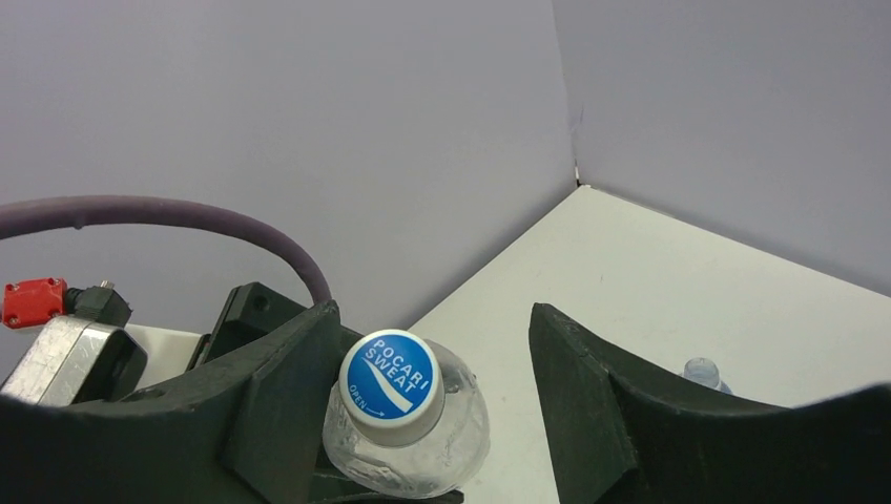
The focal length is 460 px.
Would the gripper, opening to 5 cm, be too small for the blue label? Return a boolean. false
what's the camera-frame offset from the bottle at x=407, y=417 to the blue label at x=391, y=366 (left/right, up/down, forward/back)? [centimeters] 0.5 left / 1.3 up / 0.6 forward
